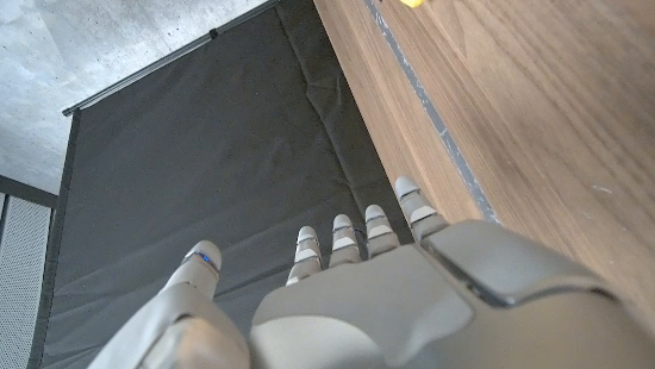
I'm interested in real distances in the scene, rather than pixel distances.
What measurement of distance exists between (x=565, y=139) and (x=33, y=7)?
1.189 meters

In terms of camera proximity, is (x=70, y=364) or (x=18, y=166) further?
(x=18, y=166)

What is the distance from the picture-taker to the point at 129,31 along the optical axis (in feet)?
2.732

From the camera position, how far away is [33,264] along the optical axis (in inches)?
42.31

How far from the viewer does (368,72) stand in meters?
0.470

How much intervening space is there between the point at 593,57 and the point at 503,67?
0.179ft

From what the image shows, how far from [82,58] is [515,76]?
3.948ft

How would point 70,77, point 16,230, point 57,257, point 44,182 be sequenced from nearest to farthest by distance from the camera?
point 57,257
point 70,77
point 16,230
point 44,182

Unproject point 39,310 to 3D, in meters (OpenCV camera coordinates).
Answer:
(-0.672, 0.269, 0.541)

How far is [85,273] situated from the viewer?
22.29 inches

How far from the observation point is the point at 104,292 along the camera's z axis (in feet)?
1.763

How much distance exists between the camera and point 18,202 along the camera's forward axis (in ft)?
3.627

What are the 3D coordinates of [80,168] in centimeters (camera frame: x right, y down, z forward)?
(-73.8, -4.5, 72.5)

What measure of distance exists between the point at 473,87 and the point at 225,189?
52.6 cm

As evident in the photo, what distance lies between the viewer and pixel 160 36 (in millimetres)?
877

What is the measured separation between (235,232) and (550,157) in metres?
0.516

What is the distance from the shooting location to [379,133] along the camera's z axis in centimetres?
52.2

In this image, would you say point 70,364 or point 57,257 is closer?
point 70,364

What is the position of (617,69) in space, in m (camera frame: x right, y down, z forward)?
(0.122, -0.044, 0.128)

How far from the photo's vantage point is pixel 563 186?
0.169 meters

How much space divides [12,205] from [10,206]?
1.0cm

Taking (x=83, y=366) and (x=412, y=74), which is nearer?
(x=412, y=74)

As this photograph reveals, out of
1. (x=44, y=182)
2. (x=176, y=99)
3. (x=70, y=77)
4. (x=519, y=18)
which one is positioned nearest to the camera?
(x=519, y=18)
